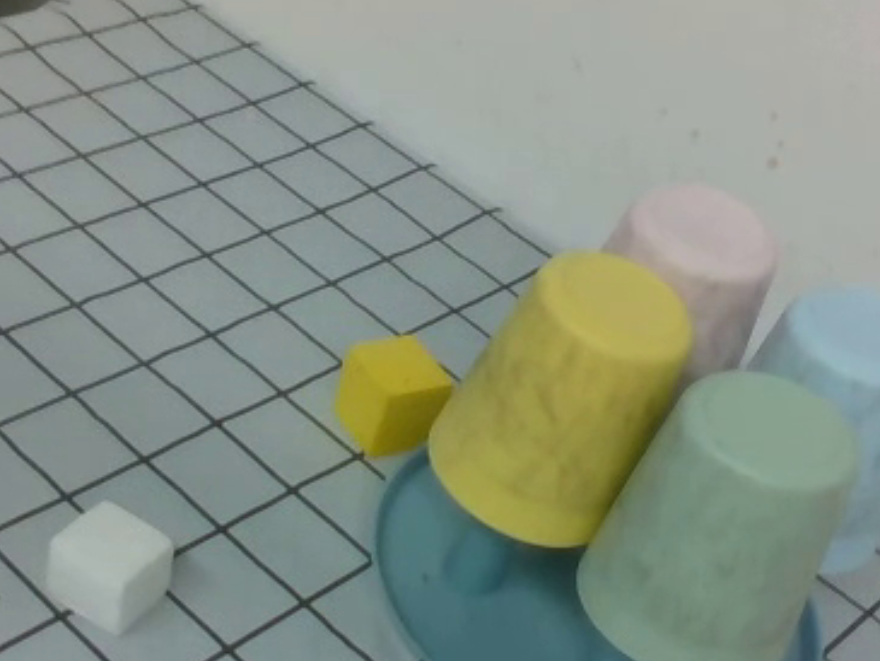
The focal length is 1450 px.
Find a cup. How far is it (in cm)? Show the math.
Location: (695, 575)
Endpoints: (632, 477), (814, 577)
Span in pixels = √((814 − 632)² + (577 − 477)²) = 208 px
Real span ≈ 6.5 cm
Distance from the camera = focal length × real span ÷ span in pixels = 1450 × 6.5 ÷ 208 = 45.3 cm
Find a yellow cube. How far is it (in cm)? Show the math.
Location: (391, 394)
Endpoints: (347, 428), (433, 357)
Span in pixels = √((433 − 347)² + (428 − 357)²) = 112 px
Real span ≈ 4.7 cm
Distance from the camera = focal length × real span ÷ span in pixels = 1450 × 4.7 ÷ 112 = 60.8 cm
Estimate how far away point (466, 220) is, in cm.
76.0
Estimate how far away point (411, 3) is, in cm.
76.9
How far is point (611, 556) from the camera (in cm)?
49.1
